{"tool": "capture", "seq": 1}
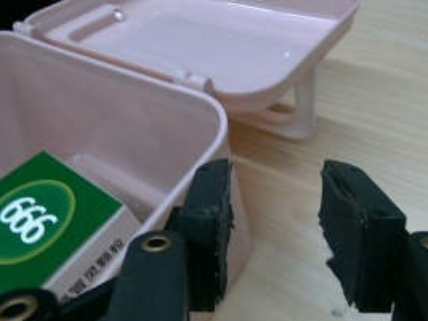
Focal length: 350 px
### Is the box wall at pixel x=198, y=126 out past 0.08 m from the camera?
Yes

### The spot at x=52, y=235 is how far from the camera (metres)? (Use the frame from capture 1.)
0.194 m

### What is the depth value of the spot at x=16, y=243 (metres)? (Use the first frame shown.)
0.195 m

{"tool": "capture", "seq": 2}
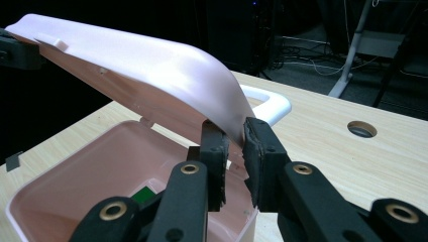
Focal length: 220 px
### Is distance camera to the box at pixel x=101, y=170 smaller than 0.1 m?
No

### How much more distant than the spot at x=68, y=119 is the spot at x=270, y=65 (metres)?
0.954 m

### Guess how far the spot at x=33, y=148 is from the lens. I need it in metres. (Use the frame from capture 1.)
0.310 m

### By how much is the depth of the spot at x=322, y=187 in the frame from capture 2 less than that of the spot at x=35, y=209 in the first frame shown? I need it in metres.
0.148 m

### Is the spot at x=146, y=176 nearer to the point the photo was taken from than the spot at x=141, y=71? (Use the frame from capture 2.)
No

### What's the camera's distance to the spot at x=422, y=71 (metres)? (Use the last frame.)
0.964 m

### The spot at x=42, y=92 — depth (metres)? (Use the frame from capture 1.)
0.281 m

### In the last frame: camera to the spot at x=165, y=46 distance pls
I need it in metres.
0.090 m

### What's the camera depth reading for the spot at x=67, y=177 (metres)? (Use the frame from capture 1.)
0.221 m

